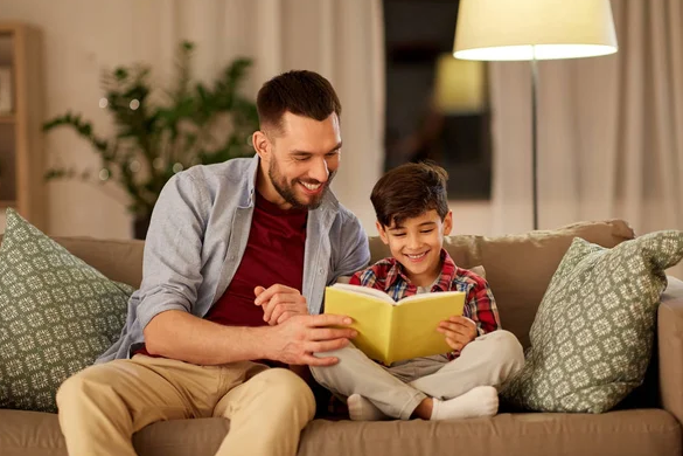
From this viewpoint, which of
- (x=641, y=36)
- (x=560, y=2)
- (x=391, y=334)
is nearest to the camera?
(x=391, y=334)

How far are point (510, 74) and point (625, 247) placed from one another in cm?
278

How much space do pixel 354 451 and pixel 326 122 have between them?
78cm

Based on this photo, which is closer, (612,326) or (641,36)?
(612,326)

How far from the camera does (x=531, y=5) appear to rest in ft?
11.0

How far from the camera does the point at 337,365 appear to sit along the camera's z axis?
2.25 metres

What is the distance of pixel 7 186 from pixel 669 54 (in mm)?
3282

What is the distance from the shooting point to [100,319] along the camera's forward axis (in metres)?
2.54

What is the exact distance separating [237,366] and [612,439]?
85 cm

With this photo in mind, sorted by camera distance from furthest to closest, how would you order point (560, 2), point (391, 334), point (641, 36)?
point (641, 36) > point (560, 2) > point (391, 334)

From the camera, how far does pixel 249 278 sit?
249cm

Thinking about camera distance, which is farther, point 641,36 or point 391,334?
point 641,36

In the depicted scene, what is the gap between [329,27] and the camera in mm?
4996

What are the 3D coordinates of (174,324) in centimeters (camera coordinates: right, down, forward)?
(-37, 21, 230)

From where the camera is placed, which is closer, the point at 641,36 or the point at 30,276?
the point at 30,276

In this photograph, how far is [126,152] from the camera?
4985mm

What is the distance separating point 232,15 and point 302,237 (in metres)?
2.68

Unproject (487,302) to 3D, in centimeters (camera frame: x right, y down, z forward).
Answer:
(35, 18, 248)

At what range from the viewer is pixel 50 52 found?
199 inches

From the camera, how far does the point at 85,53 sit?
16.6 feet

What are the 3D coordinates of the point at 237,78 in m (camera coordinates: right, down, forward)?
(-0.50, -0.72, 4.96)

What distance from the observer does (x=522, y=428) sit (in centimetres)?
218

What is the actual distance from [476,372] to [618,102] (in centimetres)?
303
